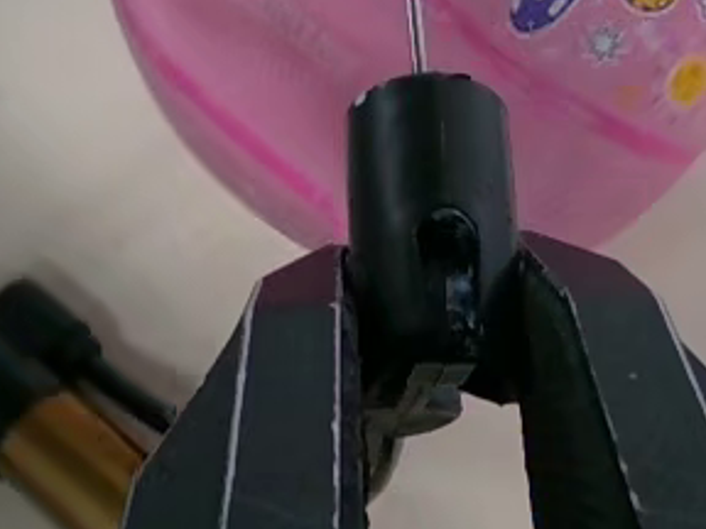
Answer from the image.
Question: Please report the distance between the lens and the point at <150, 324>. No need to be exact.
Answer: roughly 28 centimeters

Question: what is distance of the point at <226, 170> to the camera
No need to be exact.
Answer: roughly 22 centimeters

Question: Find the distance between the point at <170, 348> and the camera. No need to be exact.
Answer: roughly 28 centimeters

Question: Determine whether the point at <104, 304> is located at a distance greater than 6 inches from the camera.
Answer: yes

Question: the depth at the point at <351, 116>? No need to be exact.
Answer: roughly 10 centimeters

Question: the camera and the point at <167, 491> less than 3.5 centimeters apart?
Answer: no

